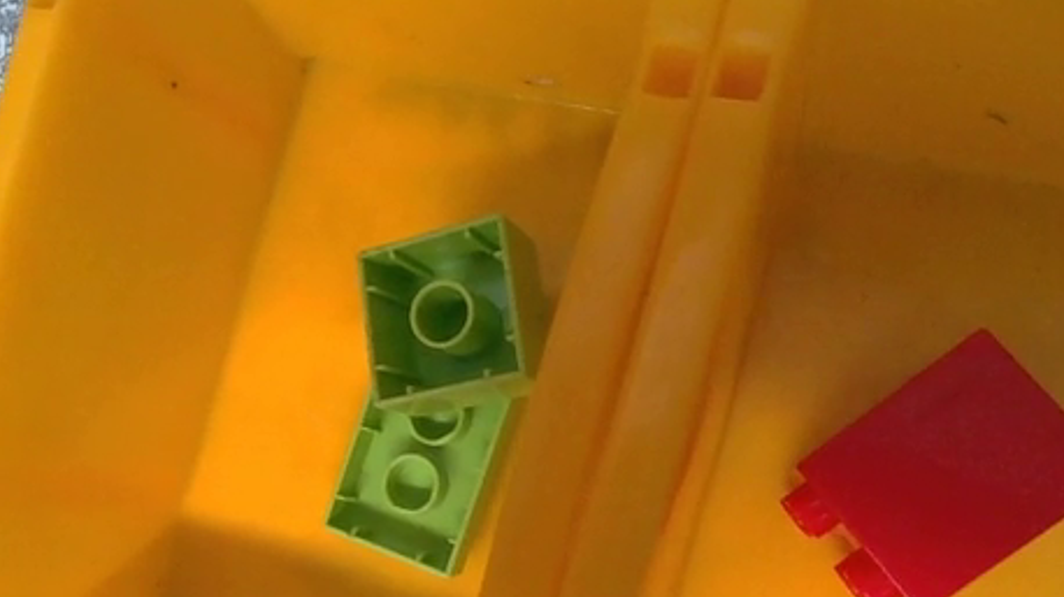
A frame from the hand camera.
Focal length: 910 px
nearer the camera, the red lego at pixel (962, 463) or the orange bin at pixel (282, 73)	red lego
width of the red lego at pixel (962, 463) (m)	0.039
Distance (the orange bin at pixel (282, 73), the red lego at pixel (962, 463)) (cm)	17.1
